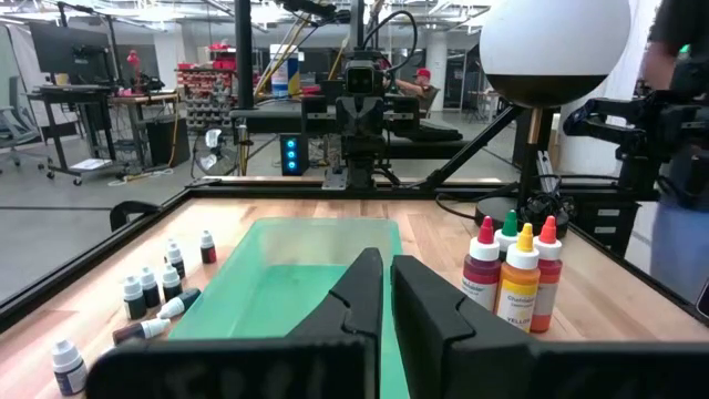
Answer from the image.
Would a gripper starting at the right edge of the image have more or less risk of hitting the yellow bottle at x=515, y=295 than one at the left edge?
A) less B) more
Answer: B) more
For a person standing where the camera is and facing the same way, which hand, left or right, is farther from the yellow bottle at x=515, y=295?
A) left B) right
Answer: A) left
